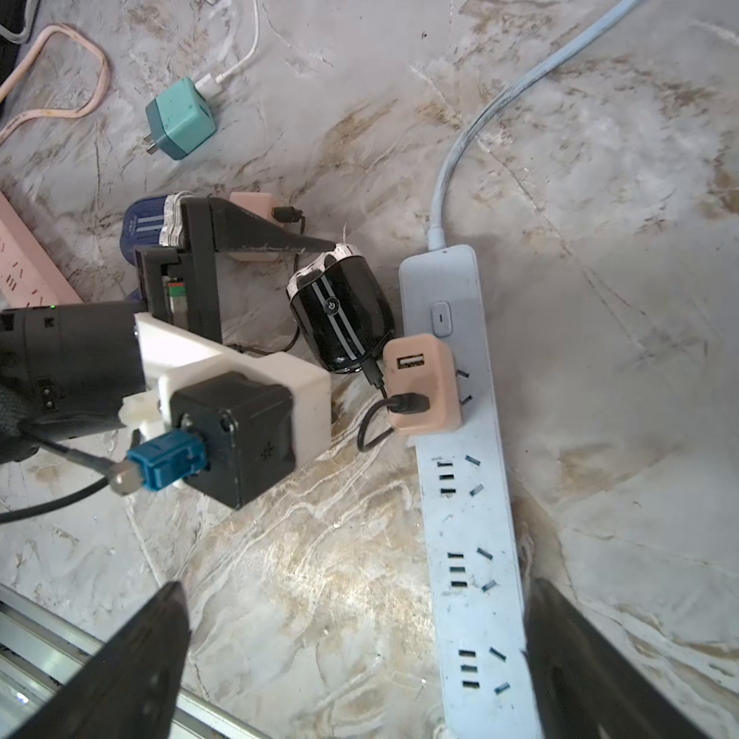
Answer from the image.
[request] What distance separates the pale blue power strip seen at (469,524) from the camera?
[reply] The depth is 0.206 metres.
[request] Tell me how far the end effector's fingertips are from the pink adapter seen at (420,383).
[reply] About 0.097 metres from the pink adapter seen at (420,383).
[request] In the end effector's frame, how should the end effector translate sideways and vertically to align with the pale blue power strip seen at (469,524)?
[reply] To center the pale blue power strip seen at (469,524) on the tool axis, the gripper moves 0.055 metres to the right and 0.070 metres down.
